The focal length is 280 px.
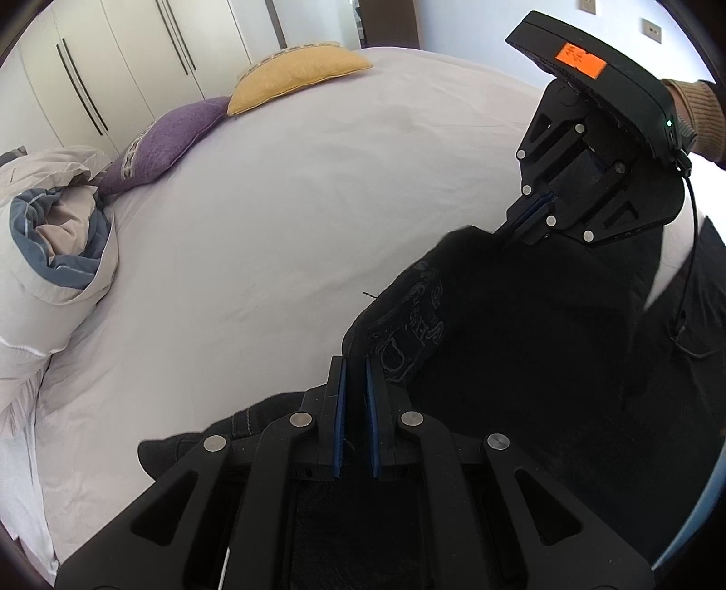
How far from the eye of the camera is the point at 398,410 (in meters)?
0.081

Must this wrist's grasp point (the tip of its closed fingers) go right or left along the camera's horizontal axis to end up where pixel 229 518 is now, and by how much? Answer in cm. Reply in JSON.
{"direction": "left", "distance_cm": 3.1}

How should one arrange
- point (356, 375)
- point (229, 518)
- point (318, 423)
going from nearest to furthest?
point (229, 518)
point (318, 423)
point (356, 375)

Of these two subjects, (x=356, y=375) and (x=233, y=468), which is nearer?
(x=233, y=468)

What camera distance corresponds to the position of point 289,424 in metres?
0.072

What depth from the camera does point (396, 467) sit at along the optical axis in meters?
0.062

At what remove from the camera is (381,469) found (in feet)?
0.202

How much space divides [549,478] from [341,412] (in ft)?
0.212

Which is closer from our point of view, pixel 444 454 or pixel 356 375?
pixel 444 454

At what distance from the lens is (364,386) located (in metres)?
0.105

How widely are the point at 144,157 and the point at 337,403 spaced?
31.69 inches

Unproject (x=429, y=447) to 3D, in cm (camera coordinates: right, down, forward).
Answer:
(1.9, 3.9, 6.3)

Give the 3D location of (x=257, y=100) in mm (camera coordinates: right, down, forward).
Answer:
(-282, -546, 615)

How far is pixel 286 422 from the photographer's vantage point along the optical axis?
0.239 feet

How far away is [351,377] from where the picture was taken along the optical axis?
10.7 cm

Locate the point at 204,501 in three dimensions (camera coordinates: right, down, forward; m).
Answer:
(-0.033, 0.045, 0.041)

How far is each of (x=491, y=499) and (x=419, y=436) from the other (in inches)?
1.08

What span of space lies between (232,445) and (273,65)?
951 mm

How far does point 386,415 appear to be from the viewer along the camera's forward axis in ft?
0.258

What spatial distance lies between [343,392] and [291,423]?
0.082 ft

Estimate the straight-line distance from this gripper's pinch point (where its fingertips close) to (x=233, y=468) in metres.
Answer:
0.080

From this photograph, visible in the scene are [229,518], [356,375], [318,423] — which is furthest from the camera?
[356,375]

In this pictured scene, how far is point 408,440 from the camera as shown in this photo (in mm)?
70

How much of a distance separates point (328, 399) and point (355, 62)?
85.8 centimetres

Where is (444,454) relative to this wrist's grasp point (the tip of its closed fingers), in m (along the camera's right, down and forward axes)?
(0.022, 0.005, -0.071)
